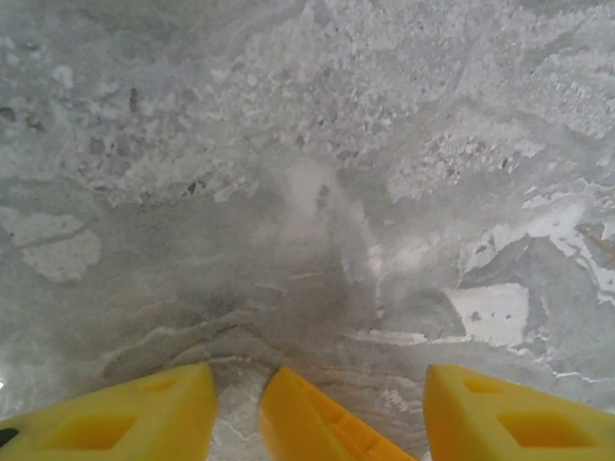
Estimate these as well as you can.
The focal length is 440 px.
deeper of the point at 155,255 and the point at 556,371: point at 556,371
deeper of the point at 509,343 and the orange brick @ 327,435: point at 509,343
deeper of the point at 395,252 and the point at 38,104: point at 395,252
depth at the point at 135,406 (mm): 71
